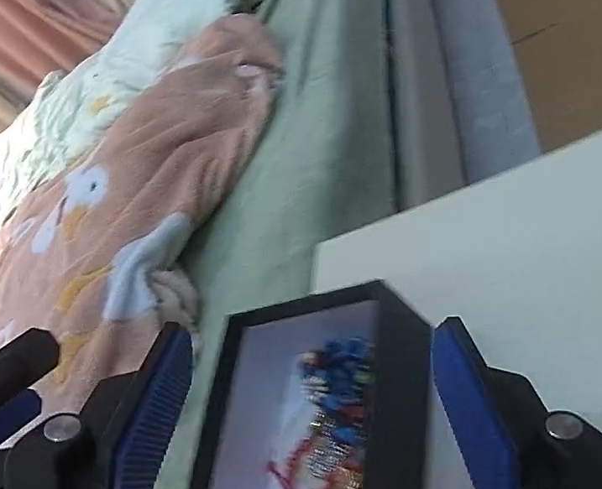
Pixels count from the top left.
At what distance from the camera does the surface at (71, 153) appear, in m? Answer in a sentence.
The distance from the camera to the surface at (71, 153) is 0.957 m.
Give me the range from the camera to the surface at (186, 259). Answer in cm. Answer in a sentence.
The estimated depth of the surface at (186, 259) from the camera is 50.8 cm.
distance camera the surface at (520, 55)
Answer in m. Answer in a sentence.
The surface at (520, 55) has a depth from the camera of 1.000 m.
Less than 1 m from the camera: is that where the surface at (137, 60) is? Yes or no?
yes
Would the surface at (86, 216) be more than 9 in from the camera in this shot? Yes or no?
yes
